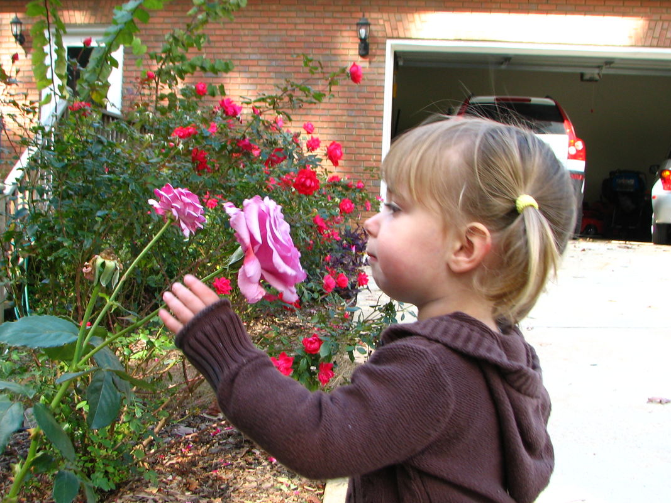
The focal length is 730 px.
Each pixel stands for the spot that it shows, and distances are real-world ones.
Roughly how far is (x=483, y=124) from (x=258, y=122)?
7.00ft

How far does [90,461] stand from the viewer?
2.31 metres

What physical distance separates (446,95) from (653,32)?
7326 mm

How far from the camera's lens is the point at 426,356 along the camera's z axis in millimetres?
1057

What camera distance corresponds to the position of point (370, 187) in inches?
350

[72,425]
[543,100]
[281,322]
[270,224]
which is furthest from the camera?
[543,100]

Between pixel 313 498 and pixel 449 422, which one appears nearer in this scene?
pixel 449 422

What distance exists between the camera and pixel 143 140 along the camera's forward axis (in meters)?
3.09

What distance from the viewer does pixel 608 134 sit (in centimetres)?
1677

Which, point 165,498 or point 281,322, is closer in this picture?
point 165,498

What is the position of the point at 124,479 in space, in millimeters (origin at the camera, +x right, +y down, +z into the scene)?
(-715, 773, 2434)

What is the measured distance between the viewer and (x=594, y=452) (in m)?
2.97

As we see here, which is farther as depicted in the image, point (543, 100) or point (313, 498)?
point (543, 100)

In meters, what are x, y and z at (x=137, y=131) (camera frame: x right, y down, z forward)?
(-0.90, -0.55, 3.33)

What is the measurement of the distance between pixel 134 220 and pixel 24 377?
776 millimetres

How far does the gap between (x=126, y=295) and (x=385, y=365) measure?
2.94m

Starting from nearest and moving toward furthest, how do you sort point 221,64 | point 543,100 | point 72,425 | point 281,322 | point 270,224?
point 270,224 < point 72,425 < point 221,64 < point 281,322 < point 543,100

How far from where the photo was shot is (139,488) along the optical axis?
95.6 inches

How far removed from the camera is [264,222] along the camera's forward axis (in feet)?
3.43

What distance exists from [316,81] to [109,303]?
8.28 m

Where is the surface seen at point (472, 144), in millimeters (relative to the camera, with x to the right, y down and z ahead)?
(223, -174, 1213)

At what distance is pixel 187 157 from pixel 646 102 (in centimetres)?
1601

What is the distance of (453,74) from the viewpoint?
16.4 m
